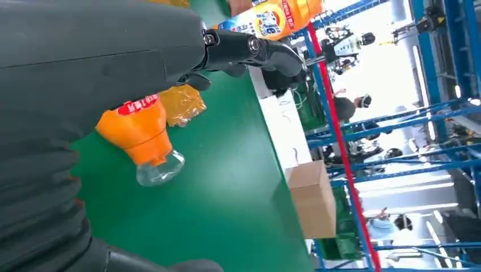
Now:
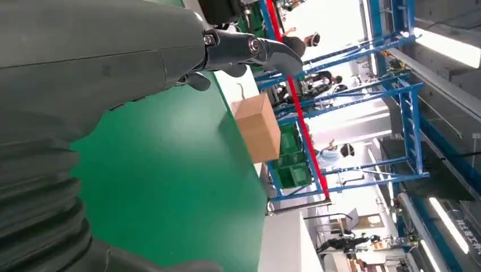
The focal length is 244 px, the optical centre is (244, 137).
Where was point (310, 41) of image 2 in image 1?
[360, 102]
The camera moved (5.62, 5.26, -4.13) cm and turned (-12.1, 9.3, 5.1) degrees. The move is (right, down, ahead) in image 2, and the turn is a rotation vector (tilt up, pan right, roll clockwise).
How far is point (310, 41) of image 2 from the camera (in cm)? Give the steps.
Match in image 1: (360, 102)
Lens distortion: small
Without the rotation = (360, 102) rotated by (12.1, -9.3, -5.1) degrees = (314, 42)
Parallax in x = 314 − 310 = 4 px, too small to triangulate
Estimated depth ≈ 385.0 cm
